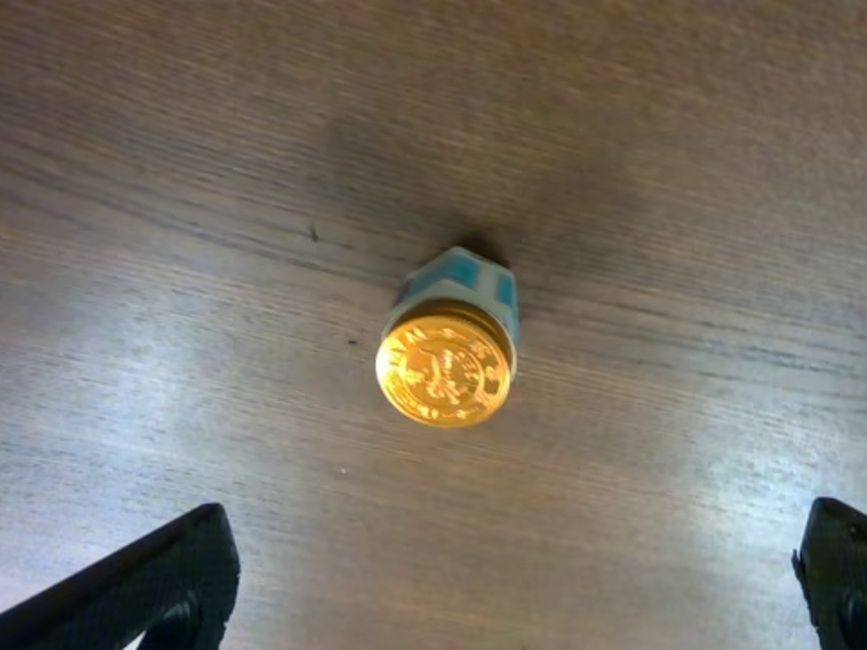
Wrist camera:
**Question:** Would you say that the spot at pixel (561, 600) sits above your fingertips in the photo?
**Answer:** no

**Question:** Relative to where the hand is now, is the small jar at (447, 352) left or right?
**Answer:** left

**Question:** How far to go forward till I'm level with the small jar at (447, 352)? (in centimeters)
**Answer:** 7.6

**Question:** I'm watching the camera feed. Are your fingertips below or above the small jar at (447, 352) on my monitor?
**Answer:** below

